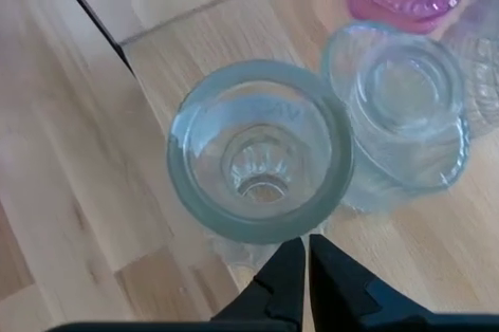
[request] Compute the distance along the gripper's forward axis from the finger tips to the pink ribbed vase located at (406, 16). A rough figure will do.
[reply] around 10 cm
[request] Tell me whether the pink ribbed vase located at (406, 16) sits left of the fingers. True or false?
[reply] false
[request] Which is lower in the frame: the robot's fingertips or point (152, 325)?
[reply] point (152, 325)
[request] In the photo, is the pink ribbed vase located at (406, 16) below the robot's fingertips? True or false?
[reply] false
